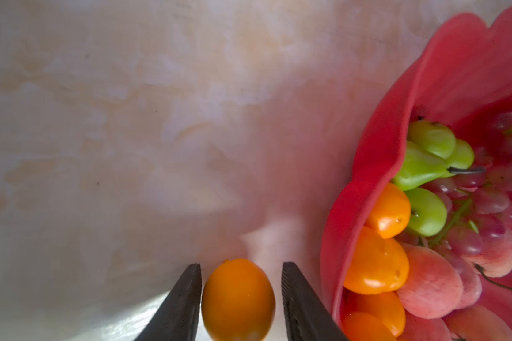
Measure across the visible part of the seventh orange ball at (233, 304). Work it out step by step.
Physical span: about 3.1 cm
Opposite edges: (201, 304), (275, 304)
Span in pixels = 275 - 201 = 74 px
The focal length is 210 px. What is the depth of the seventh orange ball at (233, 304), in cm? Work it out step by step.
Distance = focal length * physical span / span in pixels = 210 * 3.1 / 74 = 8.8 cm
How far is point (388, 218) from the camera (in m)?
0.114
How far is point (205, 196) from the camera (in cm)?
9.9
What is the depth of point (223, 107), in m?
0.098
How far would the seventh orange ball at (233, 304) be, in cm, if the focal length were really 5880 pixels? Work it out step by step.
Distance = focal length * physical span / span in pixels = 5880 * 3.1 / 74 = 246.3 cm
